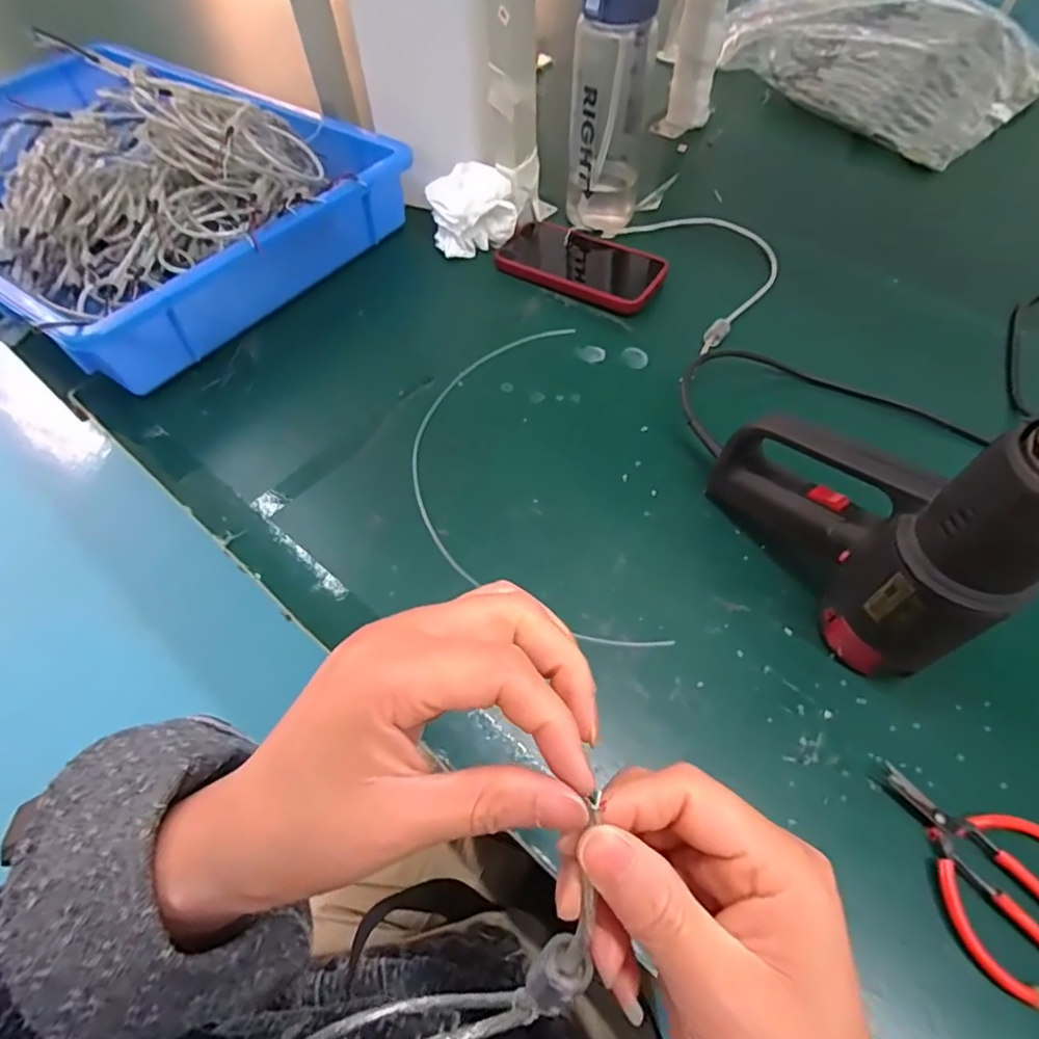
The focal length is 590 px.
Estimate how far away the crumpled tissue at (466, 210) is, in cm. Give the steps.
Edges: (471, 161), (471, 258)
Actual size: about 10.2 cm
Apparent size = 258 - 161 = 97 px
Distance = focal length * actual size / apparent size = 590 * 10.2 / 97 = 62.0 cm
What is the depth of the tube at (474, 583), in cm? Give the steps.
Edges: (519, 337), (620, 648)
Actual size: about 26.1 cm
Apparent size = sqrt((620 - 519)^2 + (648 - 337)^2) = 327 px
Distance = focal length * actual size / apparent size = 590 * 26.1 / 327 = 47.1 cm
